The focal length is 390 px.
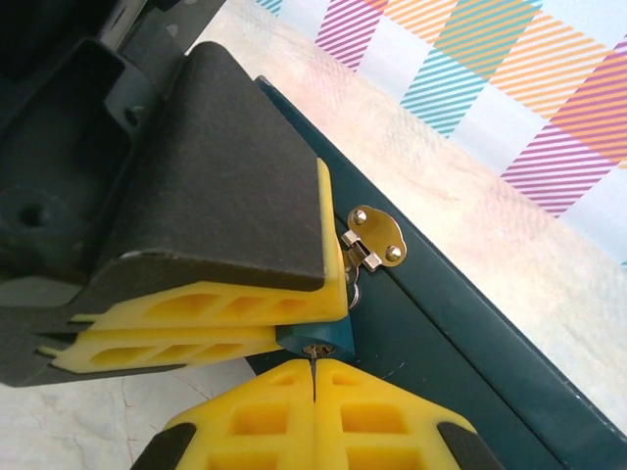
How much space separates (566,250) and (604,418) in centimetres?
39.6

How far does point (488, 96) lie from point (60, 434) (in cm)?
53.1

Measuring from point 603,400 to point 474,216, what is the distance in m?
0.191

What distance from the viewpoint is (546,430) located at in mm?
94

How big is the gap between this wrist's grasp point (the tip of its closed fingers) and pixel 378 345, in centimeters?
2.8

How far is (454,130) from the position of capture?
524 mm

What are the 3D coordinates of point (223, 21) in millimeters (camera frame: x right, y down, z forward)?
(-117, -295, 524)

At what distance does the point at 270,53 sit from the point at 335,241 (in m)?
0.491

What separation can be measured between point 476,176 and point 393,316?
0.410m

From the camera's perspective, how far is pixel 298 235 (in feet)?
0.227

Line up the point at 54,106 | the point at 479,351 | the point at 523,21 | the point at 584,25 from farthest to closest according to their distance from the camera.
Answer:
the point at 523,21 > the point at 584,25 > the point at 479,351 > the point at 54,106

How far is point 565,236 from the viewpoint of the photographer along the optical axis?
1.463ft

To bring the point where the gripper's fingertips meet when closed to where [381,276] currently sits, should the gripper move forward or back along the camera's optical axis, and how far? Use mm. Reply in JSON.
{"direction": "forward", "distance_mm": 25}

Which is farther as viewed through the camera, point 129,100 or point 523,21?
point 523,21

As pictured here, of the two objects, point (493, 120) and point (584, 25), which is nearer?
point (584, 25)

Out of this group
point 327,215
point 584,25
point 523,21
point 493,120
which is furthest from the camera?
point 493,120

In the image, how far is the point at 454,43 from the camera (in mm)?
485

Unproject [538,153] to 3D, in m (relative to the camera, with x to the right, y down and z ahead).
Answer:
(0.284, -0.103, 0.473)

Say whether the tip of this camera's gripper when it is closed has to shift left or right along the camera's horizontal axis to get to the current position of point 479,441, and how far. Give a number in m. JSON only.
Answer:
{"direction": "right", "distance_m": 0.024}

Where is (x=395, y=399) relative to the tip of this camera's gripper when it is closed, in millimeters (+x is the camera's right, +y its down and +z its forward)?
(14, -5, -23)

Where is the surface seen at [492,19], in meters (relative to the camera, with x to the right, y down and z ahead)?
(0.217, -0.257, 0.450)

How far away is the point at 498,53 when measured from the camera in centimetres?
46.0

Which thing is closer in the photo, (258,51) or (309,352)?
(309,352)

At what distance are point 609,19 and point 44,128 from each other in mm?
523

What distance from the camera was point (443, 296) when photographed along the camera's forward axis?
0.110 metres

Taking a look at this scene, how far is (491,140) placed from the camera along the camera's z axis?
50.0 cm

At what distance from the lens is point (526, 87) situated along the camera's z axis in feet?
1.492
